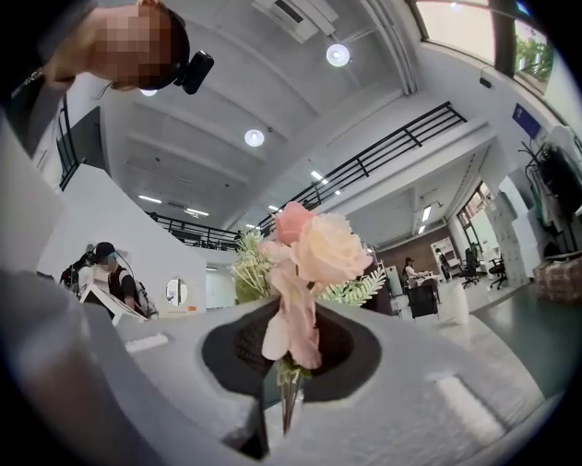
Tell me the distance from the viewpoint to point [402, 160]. 1.978 meters.
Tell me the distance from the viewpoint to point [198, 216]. 7.723 meters.
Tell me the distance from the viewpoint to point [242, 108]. 3.592 meters.
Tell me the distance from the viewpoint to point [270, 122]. 4.119 meters.
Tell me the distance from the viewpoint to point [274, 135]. 4.695 meters.
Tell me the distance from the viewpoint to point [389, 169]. 2.145 meters.
